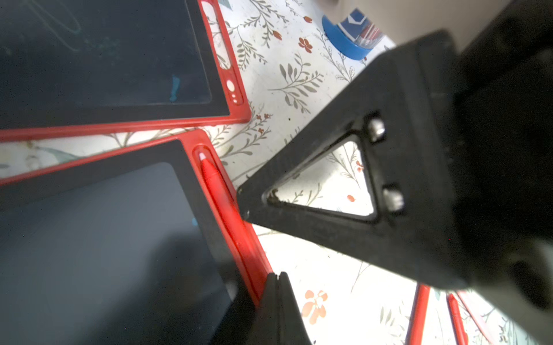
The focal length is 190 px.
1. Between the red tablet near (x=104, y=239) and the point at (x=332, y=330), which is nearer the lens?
The red tablet near (x=104, y=239)
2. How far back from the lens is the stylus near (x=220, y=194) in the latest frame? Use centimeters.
10.6 cm
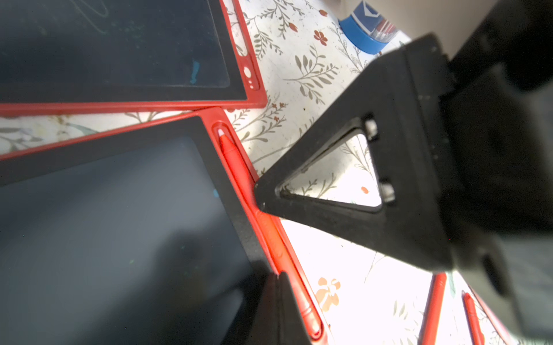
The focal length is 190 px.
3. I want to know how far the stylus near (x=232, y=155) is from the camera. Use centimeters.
11.4 cm
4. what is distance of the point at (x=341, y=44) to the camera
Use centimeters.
20.3 cm
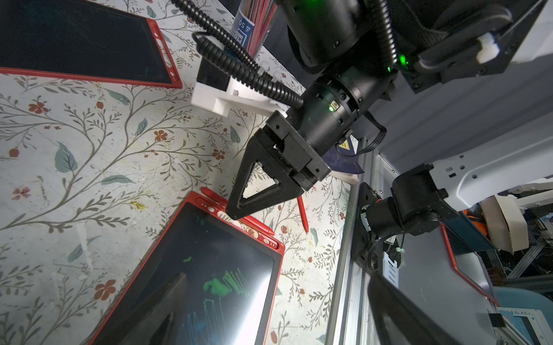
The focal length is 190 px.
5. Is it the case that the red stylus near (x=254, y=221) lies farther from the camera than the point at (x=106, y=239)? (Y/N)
Y
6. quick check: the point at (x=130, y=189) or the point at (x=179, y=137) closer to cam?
The point at (x=130, y=189)
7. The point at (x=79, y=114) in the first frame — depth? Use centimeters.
9.1 cm
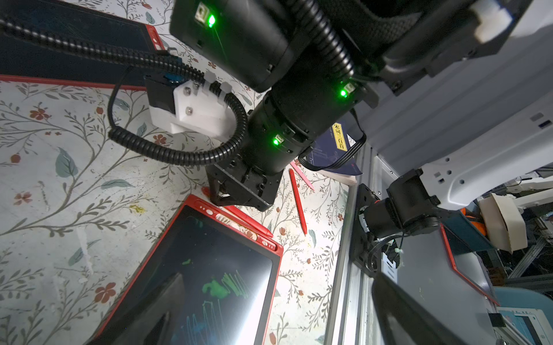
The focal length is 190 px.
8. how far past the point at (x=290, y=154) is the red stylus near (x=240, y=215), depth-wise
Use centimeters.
10.0 cm
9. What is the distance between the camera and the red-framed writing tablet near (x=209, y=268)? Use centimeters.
21.0 cm
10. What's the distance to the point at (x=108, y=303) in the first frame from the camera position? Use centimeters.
7.8 cm
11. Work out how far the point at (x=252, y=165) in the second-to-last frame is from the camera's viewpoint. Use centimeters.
17.0 cm
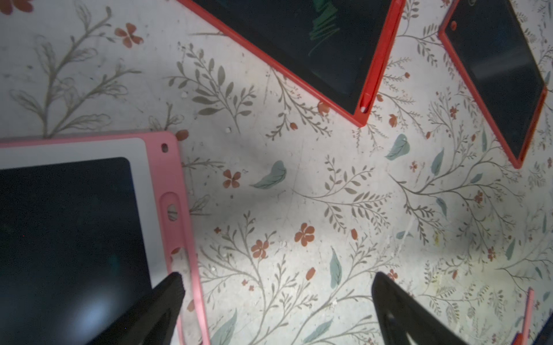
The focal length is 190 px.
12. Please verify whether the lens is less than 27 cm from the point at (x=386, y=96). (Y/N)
Y
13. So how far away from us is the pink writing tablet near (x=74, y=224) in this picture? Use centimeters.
9.5 cm
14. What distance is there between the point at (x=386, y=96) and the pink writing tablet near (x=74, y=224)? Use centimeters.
23.3 cm
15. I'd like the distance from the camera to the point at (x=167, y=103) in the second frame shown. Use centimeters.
10.6 cm
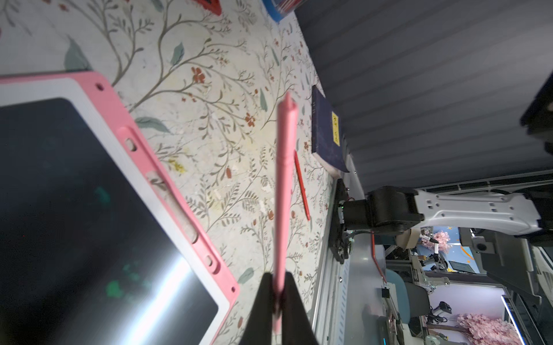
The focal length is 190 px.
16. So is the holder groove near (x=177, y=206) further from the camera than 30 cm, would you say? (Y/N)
N
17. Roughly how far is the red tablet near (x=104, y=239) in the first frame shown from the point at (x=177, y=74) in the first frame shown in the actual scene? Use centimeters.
9.1 cm
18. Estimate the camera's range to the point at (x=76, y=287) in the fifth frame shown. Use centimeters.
9.7 cm
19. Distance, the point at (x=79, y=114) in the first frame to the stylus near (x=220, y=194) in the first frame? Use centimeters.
7.4 cm
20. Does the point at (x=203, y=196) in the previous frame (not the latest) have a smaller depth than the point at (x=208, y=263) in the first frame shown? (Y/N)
N
